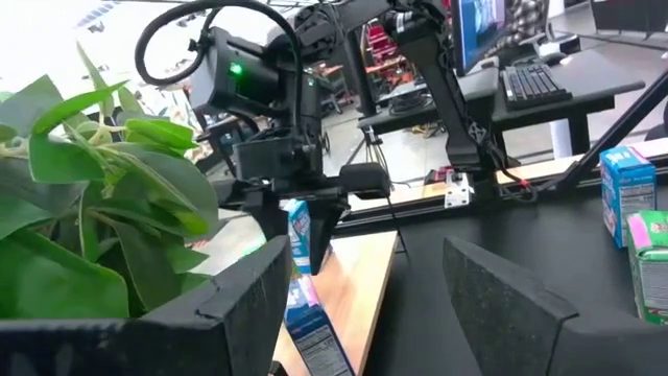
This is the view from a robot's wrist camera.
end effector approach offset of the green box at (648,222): 20.4 cm.
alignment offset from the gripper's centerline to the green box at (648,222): Right by 29.6 cm; down by 8.6 cm.
